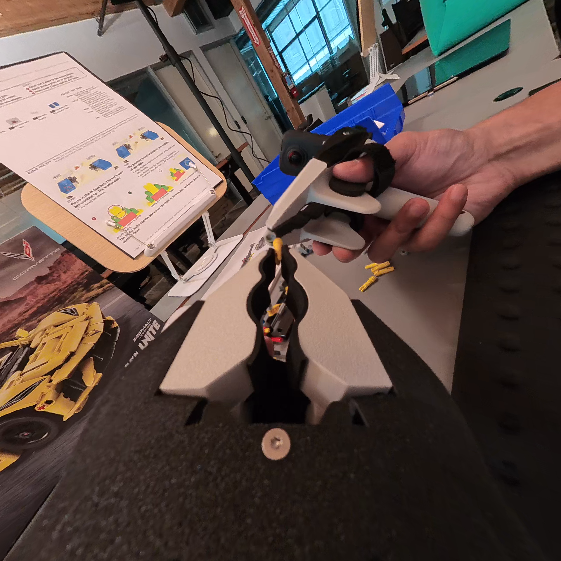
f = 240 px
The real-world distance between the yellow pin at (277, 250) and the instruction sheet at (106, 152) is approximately 56 cm.
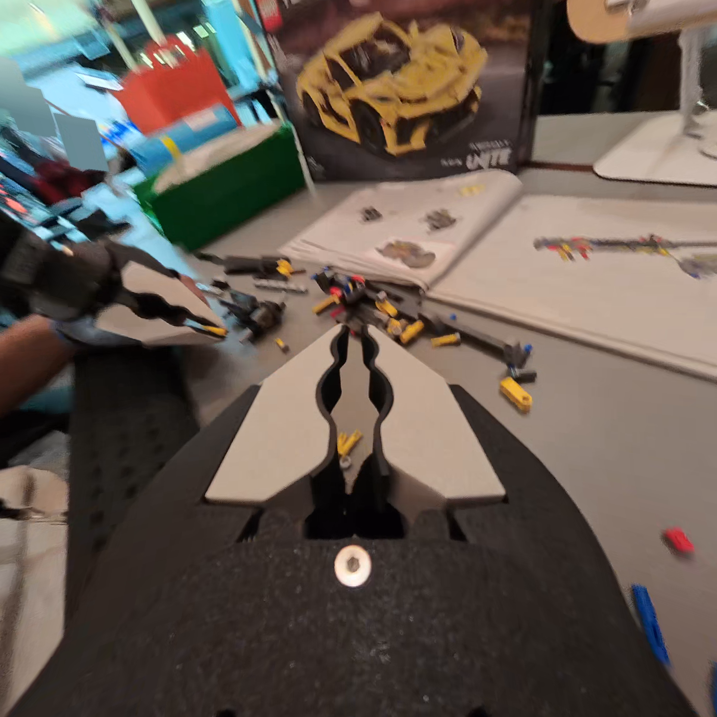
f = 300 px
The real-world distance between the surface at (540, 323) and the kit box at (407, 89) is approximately 37 cm.
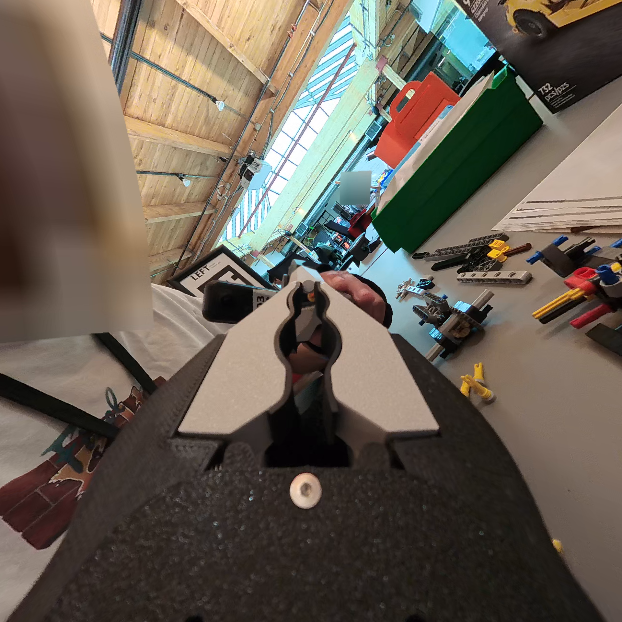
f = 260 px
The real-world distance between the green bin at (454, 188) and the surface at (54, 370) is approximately 59 cm.
